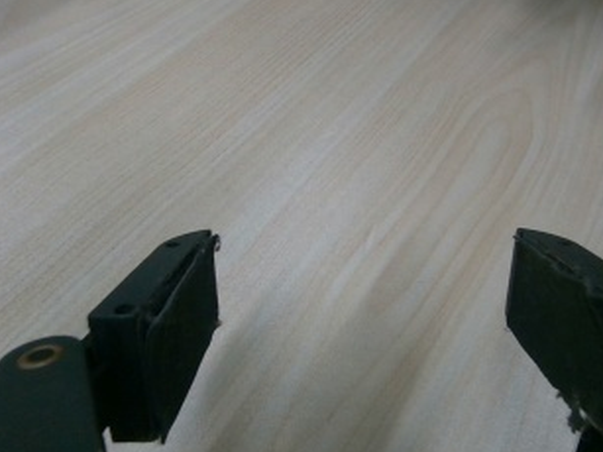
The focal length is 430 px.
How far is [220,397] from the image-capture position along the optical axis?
0.12 meters

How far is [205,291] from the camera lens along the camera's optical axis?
0.297 feet

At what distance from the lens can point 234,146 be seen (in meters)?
0.16

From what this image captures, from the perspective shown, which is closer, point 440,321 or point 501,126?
point 440,321

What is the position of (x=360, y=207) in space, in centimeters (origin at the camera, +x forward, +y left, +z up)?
(14.7, -2.1, 0.6)

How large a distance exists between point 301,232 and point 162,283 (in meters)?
0.07

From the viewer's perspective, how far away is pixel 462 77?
7.23 inches

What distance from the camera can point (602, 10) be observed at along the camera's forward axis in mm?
218

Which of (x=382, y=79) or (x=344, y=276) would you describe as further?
(x=382, y=79)

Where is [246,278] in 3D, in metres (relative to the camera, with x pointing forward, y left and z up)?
(0.132, 0.017, -0.016)

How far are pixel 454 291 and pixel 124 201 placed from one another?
111 millimetres

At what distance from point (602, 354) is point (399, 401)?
6.3 centimetres

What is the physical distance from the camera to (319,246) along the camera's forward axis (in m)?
0.14

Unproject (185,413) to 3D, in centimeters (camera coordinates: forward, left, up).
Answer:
(11.3, 3.0, -4.9)

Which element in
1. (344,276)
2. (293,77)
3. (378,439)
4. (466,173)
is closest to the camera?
(378,439)

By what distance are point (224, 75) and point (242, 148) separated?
0.04m

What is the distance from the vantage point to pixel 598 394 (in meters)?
0.06

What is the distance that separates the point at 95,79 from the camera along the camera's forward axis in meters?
0.17

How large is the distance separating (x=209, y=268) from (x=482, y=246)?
9.5cm

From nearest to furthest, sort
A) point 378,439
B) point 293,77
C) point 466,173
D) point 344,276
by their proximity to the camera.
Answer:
1. point 378,439
2. point 344,276
3. point 466,173
4. point 293,77

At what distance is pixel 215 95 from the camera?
0.17 m

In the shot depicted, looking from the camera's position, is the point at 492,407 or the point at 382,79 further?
the point at 382,79

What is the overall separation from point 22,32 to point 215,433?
0.578ft
